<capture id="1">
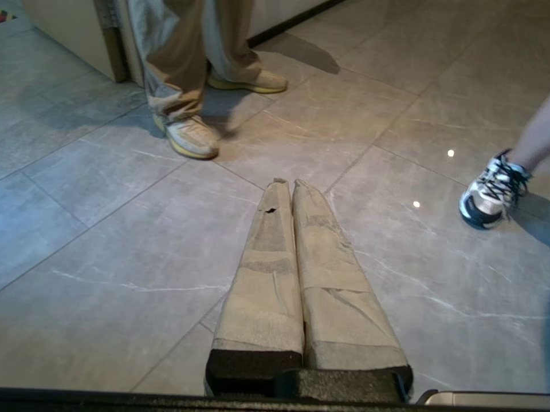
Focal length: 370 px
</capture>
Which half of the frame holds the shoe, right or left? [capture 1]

Right

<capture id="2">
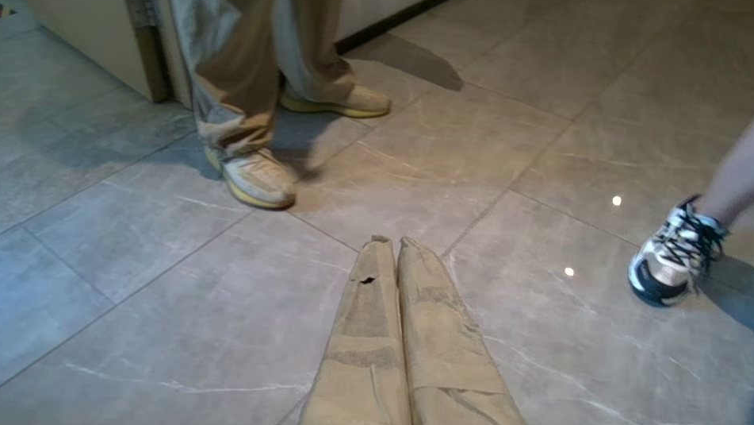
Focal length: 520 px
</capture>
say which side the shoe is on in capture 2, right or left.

Right

